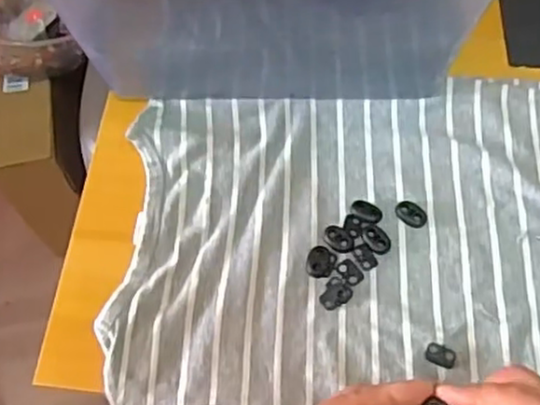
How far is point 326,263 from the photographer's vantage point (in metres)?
0.46

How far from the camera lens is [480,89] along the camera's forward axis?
517mm

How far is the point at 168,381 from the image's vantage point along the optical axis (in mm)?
430

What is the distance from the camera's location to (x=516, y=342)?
43.7 cm

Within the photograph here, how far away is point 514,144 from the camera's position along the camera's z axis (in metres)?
0.50

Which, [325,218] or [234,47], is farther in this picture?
[234,47]

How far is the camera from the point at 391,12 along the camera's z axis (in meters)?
0.54

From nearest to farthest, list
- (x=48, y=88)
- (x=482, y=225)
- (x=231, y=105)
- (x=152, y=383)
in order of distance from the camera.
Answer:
(x=152, y=383) < (x=482, y=225) < (x=231, y=105) < (x=48, y=88)

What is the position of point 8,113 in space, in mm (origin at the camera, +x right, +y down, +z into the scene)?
(-319, -109, 835)

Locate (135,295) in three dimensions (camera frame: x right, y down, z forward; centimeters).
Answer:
(-8.9, 6.1, 45.5)

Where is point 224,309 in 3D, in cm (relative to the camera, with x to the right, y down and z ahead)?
(-3.0, 7.0, 45.0)

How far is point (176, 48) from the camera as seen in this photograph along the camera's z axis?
0.53 m

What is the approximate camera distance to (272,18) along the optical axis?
533 mm

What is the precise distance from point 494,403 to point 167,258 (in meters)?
0.23

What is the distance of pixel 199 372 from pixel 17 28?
59.5 cm

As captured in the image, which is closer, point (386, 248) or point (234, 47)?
point (386, 248)

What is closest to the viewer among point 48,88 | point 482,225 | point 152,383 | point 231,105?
point 152,383

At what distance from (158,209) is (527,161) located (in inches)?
10.34

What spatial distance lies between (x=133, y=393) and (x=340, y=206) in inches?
7.30

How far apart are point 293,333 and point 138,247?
121 millimetres

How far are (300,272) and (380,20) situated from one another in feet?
0.70

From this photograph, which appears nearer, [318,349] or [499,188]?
[318,349]

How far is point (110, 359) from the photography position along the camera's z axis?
43.5 cm
